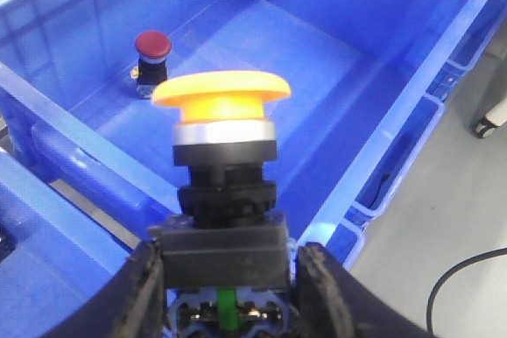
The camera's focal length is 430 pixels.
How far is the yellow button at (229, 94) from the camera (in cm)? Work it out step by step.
Actual size ≈ 3.7 cm
Edges: (152, 100), (289, 91)
Apparent size = √((289 - 152)² + (100 - 91)²) = 137 px
Distance = focal length · actual size / apparent size = 430 · 3.7 / 137 = 11.6 cm
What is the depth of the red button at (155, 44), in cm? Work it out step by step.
Actual size ≈ 3.8 cm
Edges: (135, 44), (171, 44)
Apparent size = 171 - 135 = 36 px
Distance = focal length · actual size / apparent size = 430 · 3.8 / 36 = 45.4 cm
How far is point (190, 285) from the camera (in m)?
0.11
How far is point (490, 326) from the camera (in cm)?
121.4
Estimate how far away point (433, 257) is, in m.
1.34
